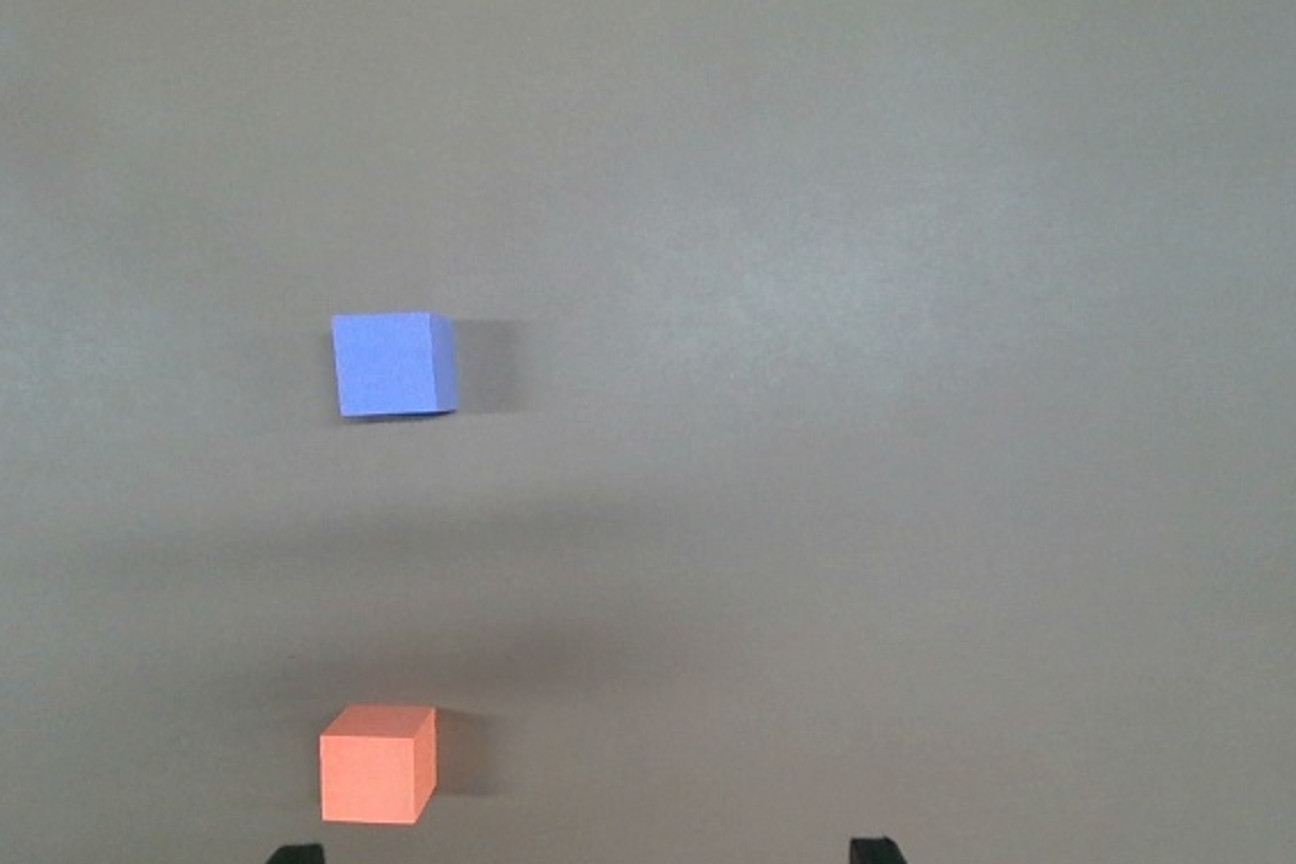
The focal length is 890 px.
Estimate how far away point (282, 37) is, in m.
0.552
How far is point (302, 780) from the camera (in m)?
0.638
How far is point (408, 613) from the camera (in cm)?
61.5
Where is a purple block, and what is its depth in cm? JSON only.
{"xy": [396, 362], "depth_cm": 53.0}
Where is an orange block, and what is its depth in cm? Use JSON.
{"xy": [378, 764], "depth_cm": 57.3}
